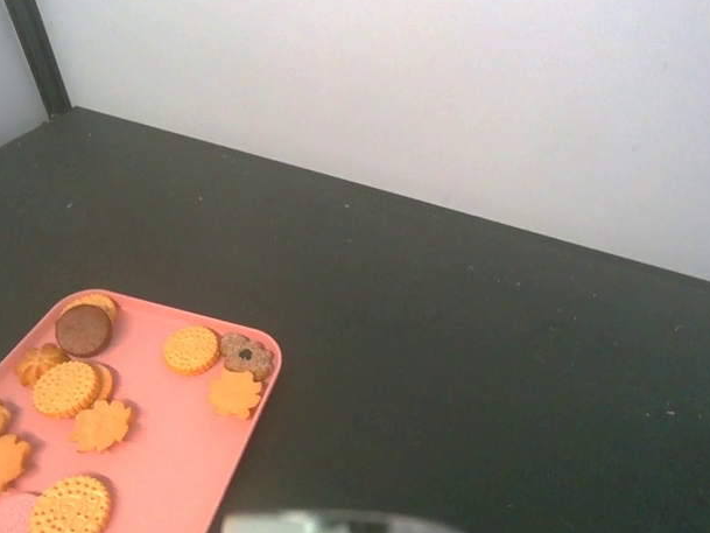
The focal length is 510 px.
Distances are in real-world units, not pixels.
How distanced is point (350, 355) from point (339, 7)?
1.171ft

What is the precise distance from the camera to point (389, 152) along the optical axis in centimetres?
60.7

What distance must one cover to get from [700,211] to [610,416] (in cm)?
24.2

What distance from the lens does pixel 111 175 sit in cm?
61.9

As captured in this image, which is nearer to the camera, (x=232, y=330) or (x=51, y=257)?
(x=232, y=330)

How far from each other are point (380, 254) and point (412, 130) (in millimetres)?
154

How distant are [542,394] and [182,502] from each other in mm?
285

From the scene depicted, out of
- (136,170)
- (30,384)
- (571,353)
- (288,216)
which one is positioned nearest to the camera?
(30,384)

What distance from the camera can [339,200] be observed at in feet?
1.97

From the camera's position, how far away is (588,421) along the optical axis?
400 mm

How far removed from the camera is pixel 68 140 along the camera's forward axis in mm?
681

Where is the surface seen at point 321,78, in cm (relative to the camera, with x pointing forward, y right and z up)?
(58.2, -4.0, 21.7)

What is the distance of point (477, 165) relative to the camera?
1.880 ft

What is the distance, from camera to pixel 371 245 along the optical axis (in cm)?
54.1

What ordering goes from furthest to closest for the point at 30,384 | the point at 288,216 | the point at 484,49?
the point at 288,216 → the point at 484,49 → the point at 30,384

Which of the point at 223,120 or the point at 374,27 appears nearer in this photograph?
the point at 374,27

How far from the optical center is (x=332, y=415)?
390 millimetres

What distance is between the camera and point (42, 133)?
2.274 feet

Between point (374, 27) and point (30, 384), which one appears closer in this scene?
point (30, 384)

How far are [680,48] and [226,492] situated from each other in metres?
0.50

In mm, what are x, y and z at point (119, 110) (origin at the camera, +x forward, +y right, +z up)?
(745, -361, 240)

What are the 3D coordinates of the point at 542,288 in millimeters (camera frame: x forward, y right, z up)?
(506, 182, -21)

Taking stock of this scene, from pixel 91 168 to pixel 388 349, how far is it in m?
0.46
